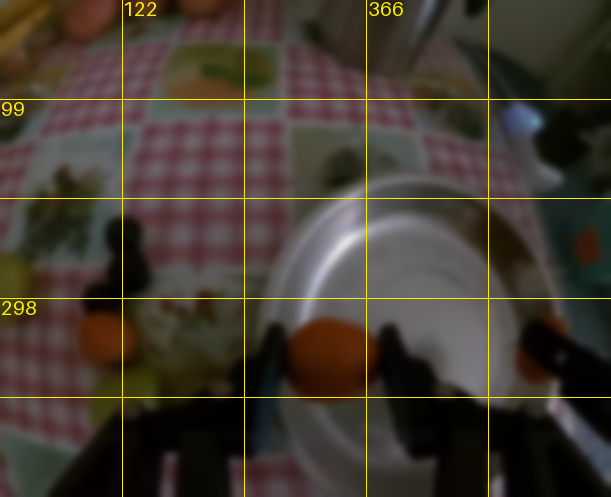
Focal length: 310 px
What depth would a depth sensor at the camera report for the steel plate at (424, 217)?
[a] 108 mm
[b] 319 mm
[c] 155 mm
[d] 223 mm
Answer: [d] 223 mm
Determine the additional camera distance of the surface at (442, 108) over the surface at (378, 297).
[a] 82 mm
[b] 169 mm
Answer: [a] 82 mm
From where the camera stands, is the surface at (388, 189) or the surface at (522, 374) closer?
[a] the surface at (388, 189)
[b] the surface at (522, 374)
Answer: [b] the surface at (522, 374)
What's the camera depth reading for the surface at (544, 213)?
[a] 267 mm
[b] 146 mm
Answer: [a] 267 mm
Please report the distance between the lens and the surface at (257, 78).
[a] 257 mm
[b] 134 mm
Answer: [a] 257 mm
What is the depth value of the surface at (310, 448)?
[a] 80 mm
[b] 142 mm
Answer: [b] 142 mm
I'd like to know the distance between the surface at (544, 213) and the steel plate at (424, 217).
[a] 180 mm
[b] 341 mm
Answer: [a] 180 mm
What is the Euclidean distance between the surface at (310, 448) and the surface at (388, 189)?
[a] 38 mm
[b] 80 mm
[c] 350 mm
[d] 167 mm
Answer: [d] 167 mm
